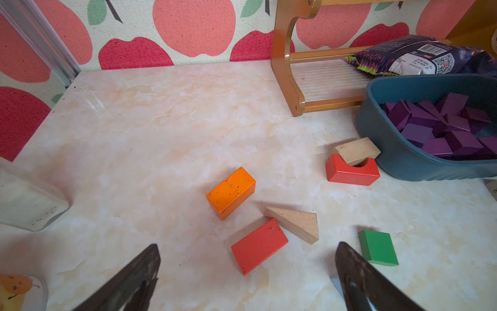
[request] how far between the green block at x=377, y=245 and the orange block at x=235, y=189
[centimeters] No need to be exact.
[reply] The distance from the green block at x=377, y=245 to the orange block at x=235, y=189 is 17 cm.
[request] how far between the red block at x=252, y=249 and the plain wooden block at x=354, y=151
[centimeters] No need to be exact.
[reply] The distance from the red block at x=252, y=249 to the plain wooden block at x=354, y=151 is 19 cm.
[request] Planning a pinch grasp on the green block at x=377, y=245: how wide is it (centimeters)? No need to be exact.
[reply] The real width of the green block at x=377, y=245 is roughly 3 cm.
[request] what length is the red block at x=252, y=249
[centimeters] No need to be exact.
[reply] At full length, the red block at x=252, y=249 measures close to 6 cm.
[request] How much jaw opening does the plain wooden block at x=354, y=151 require (centimeters)? No need to be exact.
[reply] The plain wooden block at x=354, y=151 is approximately 3 cm in width.
